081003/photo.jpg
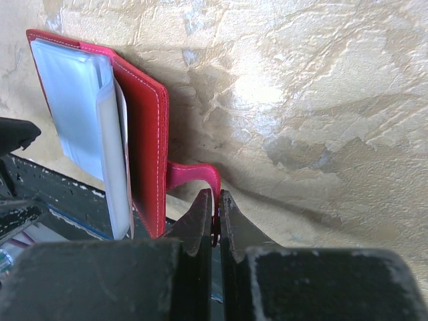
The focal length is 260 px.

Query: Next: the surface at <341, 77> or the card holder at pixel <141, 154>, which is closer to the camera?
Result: The surface at <341, 77>
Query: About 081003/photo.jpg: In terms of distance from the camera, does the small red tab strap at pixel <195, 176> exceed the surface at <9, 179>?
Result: No
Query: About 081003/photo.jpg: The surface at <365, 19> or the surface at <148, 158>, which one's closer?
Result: The surface at <365, 19>
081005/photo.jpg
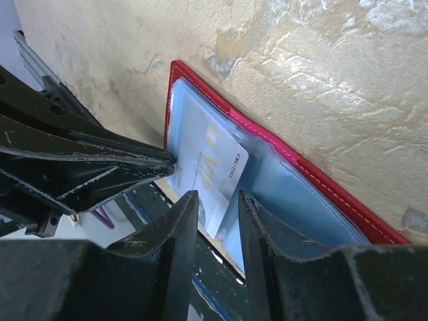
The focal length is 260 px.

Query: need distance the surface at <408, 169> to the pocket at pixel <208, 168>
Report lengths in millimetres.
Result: Roughly 100 millimeters
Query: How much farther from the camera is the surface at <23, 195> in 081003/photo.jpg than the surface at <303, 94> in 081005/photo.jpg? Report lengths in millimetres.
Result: 264 millimeters
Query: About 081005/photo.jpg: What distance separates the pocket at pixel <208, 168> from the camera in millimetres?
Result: Roughly 159 millimeters
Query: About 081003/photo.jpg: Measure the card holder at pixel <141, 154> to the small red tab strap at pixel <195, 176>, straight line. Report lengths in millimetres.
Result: Roughly 33 millimeters
